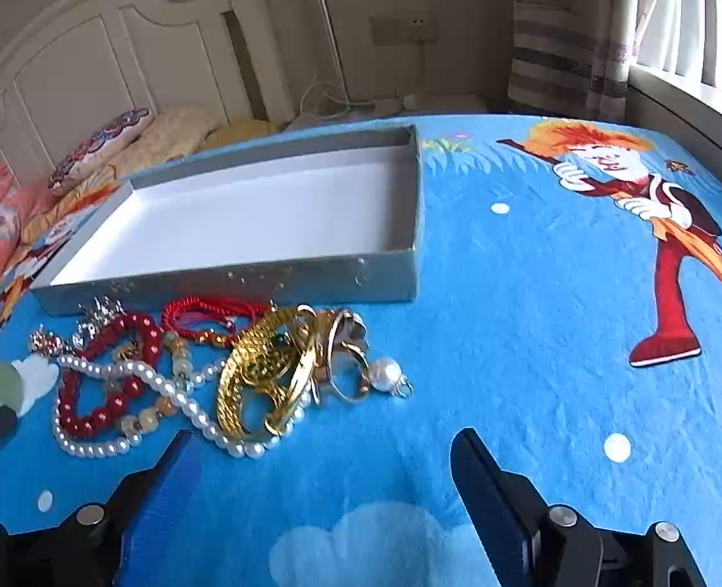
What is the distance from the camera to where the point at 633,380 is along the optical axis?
0.141 metres

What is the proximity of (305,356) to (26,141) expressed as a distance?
1799 mm

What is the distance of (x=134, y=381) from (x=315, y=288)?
0.101 metres

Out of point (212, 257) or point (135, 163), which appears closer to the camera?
point (212, 257)

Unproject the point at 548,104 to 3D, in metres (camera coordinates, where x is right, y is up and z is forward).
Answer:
(0.377, 0.382, 0.655)

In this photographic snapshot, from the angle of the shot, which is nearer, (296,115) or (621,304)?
(621,304)

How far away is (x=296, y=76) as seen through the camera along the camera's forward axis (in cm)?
99.8

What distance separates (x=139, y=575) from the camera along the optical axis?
54 mm

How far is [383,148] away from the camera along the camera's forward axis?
0.308 meters

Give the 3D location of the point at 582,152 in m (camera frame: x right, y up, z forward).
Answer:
(0.207, 0.136, 0.309)

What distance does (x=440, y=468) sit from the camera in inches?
5.19

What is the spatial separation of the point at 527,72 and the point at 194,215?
712 mm

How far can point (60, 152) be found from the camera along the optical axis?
1159mm

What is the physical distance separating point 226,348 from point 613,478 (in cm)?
18.5

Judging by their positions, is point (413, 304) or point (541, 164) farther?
point (541, 164)

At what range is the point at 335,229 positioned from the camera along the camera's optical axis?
0.821 ft

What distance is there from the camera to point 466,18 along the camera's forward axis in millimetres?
834

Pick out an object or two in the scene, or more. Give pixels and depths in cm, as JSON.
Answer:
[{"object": "tangled beads", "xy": [132, 387], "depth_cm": 16.2}]
